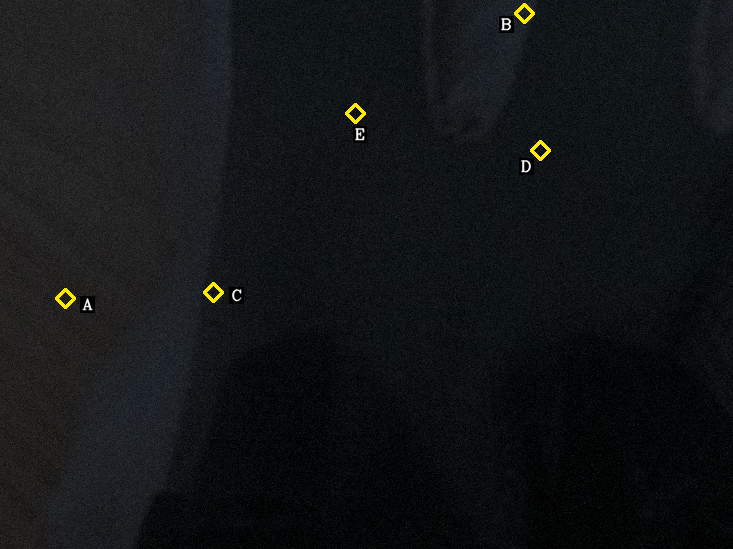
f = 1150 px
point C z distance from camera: 4 inches
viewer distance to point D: 4 inches
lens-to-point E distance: 4 inches
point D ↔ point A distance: 2 inches
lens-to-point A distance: 5 inches
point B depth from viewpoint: 4 inches
